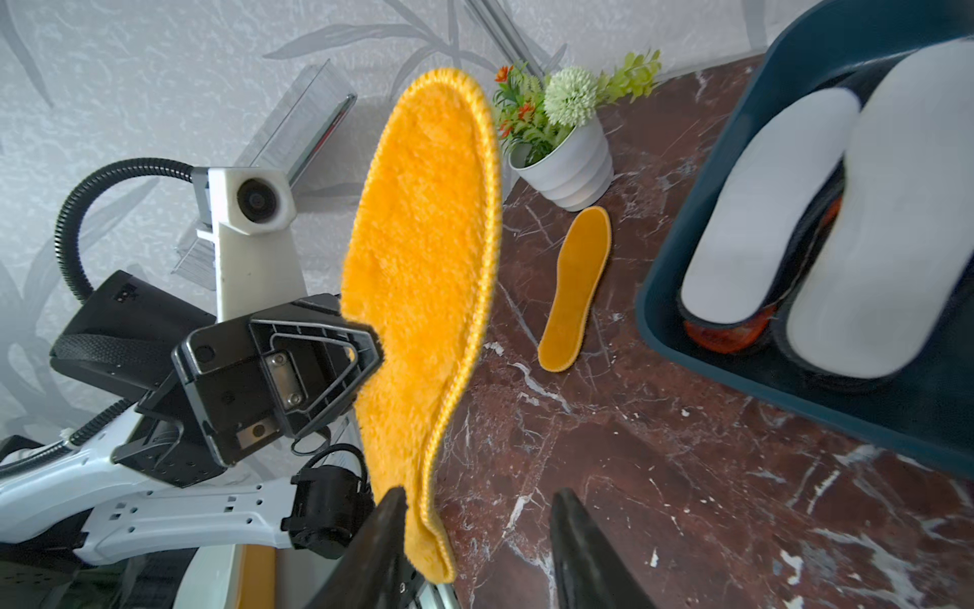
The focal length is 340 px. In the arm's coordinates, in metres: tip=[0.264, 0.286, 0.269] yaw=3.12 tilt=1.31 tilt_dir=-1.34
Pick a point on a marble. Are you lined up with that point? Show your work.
Marble: pixel (745, 508)
Going straight down, the gripper lands at: (737, 590)
Error right in the image ~ 0.025 m
Error up in the image ~ 0.043 m
Image right, in the arm's axes = (cos(yaw), sin(yaw)) = (cos(3.12), sin(3.12)) = (-1.000, 0.022)
Image up, in the arm's axes = (-sin(yaw), cos(yaw)) = (-0.022, -1.000)
Move = error right * image right + error up * image up = 0.025 * (-1.000, 0.022) + 0.043 * (-0.022, -1.000) = (-0.026, -0.042) m
New position = tip + move = (0.264, 0.286) + (-0.026, -0.042) = (0.238, 0.244) m
Distance to move = sqrt((-0.026)**2 + (-0.042)**2) = 0.049 m
Lined up (within 0.02 m)? 0.049 >= 0.02, so no
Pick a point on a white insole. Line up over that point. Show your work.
White insole: pixel (789, 159)
Going straight down, the gripper lands at: (737, 590)
Error right in the image ~ 0.172 m
Error up in the image ~ 0.260 m
Image right, in the arm's axes = (cos(yaw), sin(yaw)) = (cos(3.12), sin(3.12)) = (-1.000, 0.022)
Image up, in the arm's axes = (-sin(yaw), cos(yaw)) = (-0.022, -1.000)
Move = error right * image right + error up * image up = 0.172 * (-1.000, 0.022) + 0.260 * (-0.022, -1.000) = (-0.178, -0.256) m
New position = tip + move = (0.264, 0.286) + (-0.178, -0.256) = (0.086, 0.030) m
Distance to move = sqrt((-0.178)**2 + (-0.256)**2) = 0.312 m
Already lined up (within 0.02 m)? 0.312 >= 0.02, so no
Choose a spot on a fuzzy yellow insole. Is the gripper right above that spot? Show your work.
Fuzzy yellow insole: pixel (586, 246)
Going straight down, the gripper lands at: (737, 590)
Error right in the image ~ -0.022 m
Error up in the image ~ 0.353 m
Image right, in the arm's axes = (cos(yaw), sin(yaw)) = (cos(3.12), sin(3.12)) = (-1.000, 0.022)
Image up, in the arm's axes = (-sin(yaw), cos(yaw)) = (-0.022, -1.000)
Move = error right * image right + error up * image up = -0.022 * (-1.000, 0.022) + 0.353 * (-0.022, -1.000) = (0.014, -0.353) m
New position = tip + move = (0.264, 0.286) + (0.014, -0.353) = (0.278, -0.067) m
Distance to move = sqrt(0.014**2 + (-0.353)**2) = 0.353 m
Lined up (within 0.02 m)? 0.353 >= 0.02, so no
